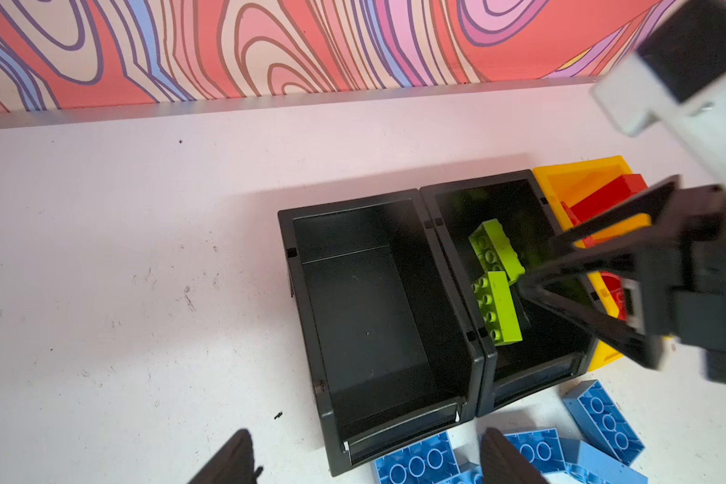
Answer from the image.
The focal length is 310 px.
Jaw opening for the black bin at (390, 338)?
a: 4.7 inches
b: 1.9 inches
c: 3.0 inches
a
Could you tell me how far apart the studs-up green brick at (492, 287) and the yellow bin at (569, 181) really are?
a: 2.6 inches
b: 5.4 inches
b
